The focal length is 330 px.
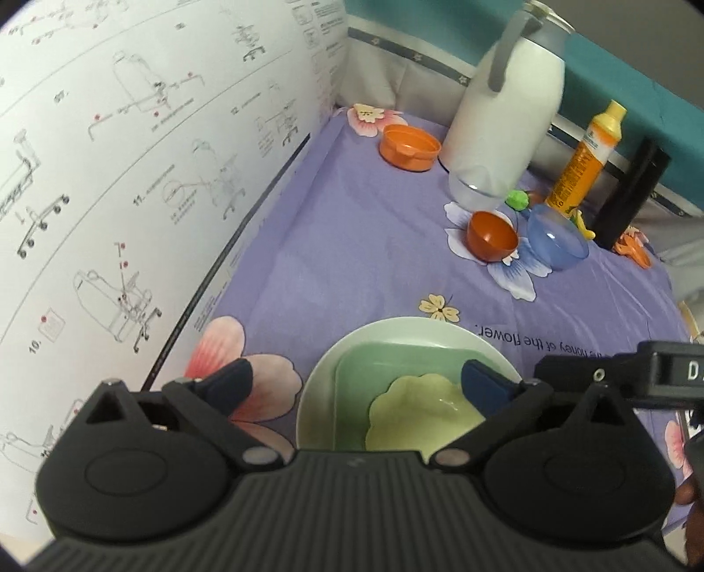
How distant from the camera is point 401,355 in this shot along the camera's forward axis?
0.246 meters

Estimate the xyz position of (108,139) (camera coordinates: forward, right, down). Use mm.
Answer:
(173, -183, -106)

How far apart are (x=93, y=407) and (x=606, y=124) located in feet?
1.956

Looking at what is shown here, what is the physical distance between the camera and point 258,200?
35.1 centimetres

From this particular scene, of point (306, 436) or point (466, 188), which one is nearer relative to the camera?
point (306, 436)

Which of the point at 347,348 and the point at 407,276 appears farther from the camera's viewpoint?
the point at 407,276

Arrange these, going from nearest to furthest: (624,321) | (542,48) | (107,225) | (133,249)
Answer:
(107,225) < (133,249) < (542,48) < (624,321)

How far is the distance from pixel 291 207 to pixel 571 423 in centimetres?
33.0

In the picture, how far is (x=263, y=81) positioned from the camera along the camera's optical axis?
0.307 m

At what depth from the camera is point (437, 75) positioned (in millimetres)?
494

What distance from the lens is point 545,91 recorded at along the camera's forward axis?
0.342m

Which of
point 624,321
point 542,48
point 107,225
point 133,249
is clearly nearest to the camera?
point 107,225

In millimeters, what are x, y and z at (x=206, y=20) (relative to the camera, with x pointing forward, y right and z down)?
(223, -150, -263)

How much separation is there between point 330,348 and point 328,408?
2.24 inches

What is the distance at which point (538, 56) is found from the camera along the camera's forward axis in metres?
0.314

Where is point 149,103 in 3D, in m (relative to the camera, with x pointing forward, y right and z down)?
(0.198, -0.167, -0.146)

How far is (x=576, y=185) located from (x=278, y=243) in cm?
45.7

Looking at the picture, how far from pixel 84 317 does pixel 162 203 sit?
0.112 metres

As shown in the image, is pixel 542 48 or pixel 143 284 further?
pixel 542 48

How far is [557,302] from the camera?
0.350m

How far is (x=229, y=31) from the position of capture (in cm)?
24.8

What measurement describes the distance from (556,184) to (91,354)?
640 millimetres

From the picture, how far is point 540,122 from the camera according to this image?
383 mm
